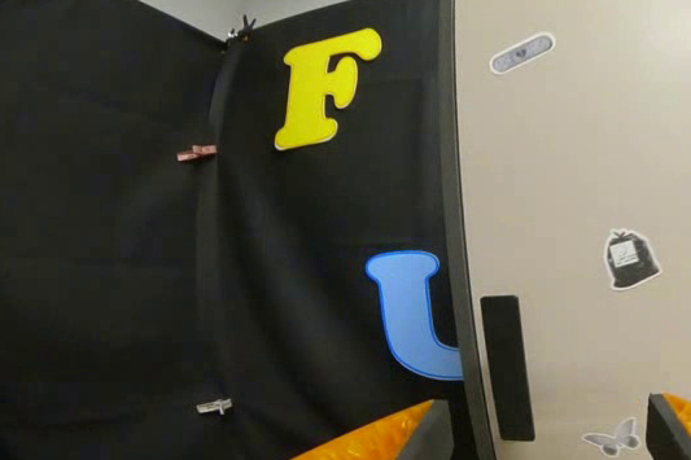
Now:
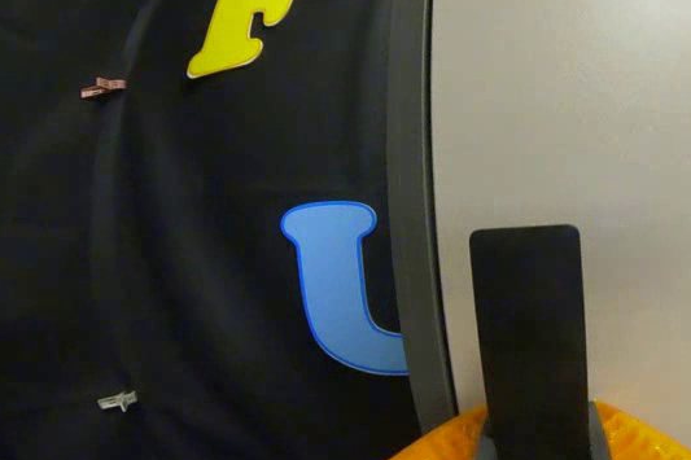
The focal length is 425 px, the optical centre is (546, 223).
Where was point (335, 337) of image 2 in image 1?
[409, 353]
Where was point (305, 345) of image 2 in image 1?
[385, 360]
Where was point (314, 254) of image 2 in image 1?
[392, 290]
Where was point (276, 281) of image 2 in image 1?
[361, 311]
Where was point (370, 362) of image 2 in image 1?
[436, 371]
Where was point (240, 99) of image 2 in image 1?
[323, 167]
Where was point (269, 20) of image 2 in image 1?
[339, 102]
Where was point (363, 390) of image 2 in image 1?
[428, 393]
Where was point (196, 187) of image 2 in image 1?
[292, 238]
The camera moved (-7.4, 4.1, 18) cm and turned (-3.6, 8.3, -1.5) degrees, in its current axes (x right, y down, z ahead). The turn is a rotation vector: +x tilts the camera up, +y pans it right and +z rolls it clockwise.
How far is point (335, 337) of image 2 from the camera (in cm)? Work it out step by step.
In image 1: (409, 353)
Lens distortion: too large to triangulate
Estimated depth ≈ 53.3 cm
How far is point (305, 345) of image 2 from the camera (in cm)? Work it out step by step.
In image 1: (385, 360)
Lens distortion: too large to triangulate
Estimated depth ≈ 53.5 cm
